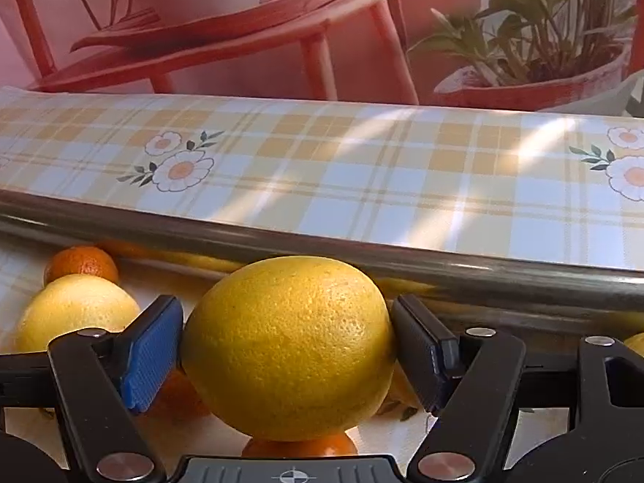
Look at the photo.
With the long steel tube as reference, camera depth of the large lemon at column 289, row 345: closer.
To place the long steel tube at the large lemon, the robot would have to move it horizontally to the left in the image.
